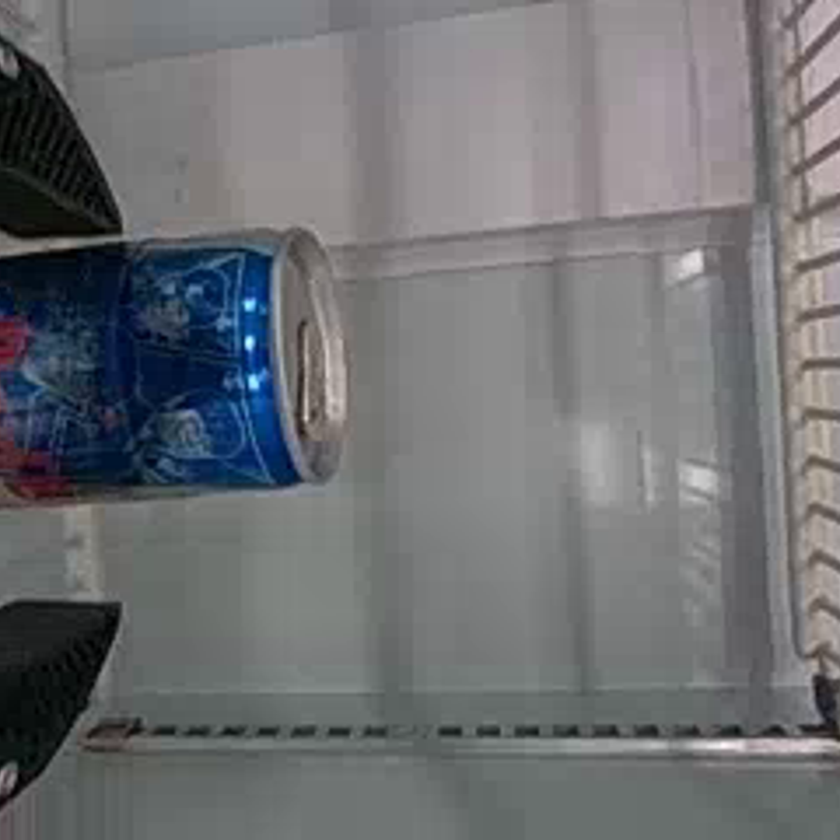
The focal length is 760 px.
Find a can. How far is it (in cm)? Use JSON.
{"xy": [117, 372], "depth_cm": 13.3}
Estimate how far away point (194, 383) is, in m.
0.13
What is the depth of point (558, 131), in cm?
28.5
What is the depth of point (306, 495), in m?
0.31
